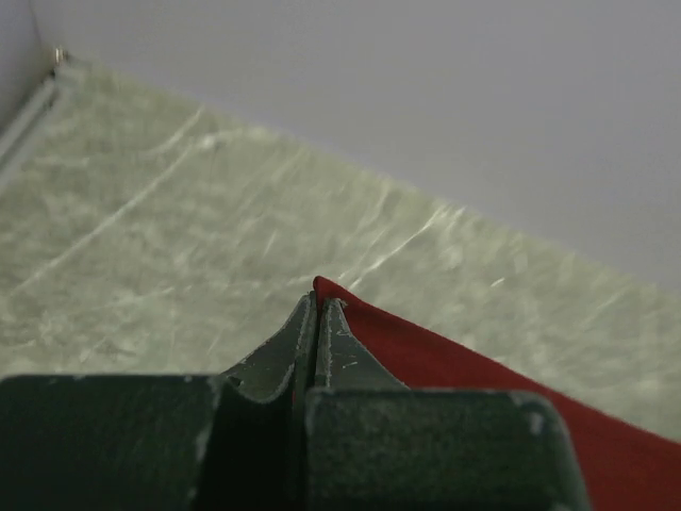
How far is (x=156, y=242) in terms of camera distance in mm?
375

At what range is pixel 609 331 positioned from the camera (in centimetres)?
53.6

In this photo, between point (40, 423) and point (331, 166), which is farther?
point (331, 166)

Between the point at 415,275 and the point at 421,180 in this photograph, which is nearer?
the point at 415,275

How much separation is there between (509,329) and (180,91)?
0.45 metres

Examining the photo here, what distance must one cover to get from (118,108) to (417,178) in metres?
0.34

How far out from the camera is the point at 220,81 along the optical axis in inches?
17.21

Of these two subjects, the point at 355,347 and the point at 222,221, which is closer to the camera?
the point at 355,347

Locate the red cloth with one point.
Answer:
[447,357]

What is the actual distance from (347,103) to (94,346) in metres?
0.32

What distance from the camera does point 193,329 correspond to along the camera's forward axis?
1.163 ft

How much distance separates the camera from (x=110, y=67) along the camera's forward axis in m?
0.43

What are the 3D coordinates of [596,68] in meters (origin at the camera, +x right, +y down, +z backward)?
(0.219, -0.161, -0.351)

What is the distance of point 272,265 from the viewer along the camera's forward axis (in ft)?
1.33

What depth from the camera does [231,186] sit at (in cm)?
42.6

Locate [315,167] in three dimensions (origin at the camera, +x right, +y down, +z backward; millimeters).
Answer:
(-27, -103, -476)

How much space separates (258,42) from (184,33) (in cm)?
7.4

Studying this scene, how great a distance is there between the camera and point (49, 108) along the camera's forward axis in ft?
1.30
